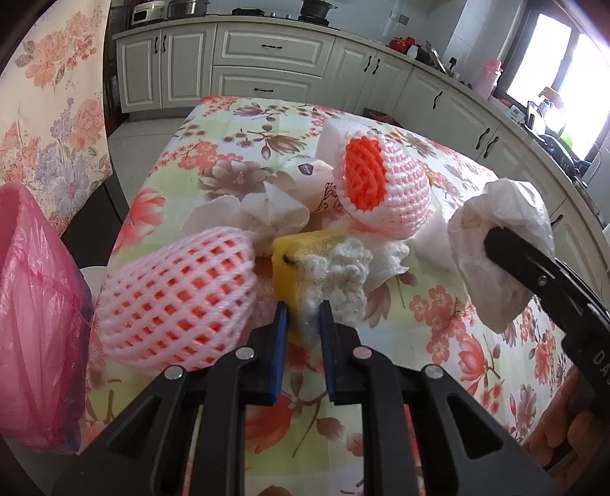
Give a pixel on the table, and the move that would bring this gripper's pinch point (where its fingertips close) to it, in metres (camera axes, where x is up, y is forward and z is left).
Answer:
[236,126], offset (0.211, 0.160, 0.094)

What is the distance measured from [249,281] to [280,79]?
159.1 centimetres

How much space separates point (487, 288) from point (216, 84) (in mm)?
1707

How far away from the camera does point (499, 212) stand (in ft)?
0.272

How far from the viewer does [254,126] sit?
300mm

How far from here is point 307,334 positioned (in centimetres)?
11.6

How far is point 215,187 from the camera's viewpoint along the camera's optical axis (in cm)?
21.6

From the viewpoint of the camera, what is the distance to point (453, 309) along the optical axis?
7.76 inches

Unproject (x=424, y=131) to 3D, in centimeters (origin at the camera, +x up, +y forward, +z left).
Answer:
(71.7, 114.6, -72.9)

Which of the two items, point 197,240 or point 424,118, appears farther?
point 424,118

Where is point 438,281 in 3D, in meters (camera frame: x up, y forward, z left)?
(-0.031, 0.212, -0.138)

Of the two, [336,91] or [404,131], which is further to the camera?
[336,91]

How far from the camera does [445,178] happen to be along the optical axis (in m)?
0.353

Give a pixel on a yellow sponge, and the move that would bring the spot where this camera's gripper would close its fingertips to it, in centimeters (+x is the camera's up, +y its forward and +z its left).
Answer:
(294,275), offset (2.3, -1.6, 0.4)

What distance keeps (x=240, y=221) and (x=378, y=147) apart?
10.5 centimetres

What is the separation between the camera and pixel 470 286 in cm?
10.2

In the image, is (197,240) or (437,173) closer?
(197,240)

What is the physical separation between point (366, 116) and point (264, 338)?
5.477ft

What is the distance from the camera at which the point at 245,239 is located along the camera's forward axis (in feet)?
0.392
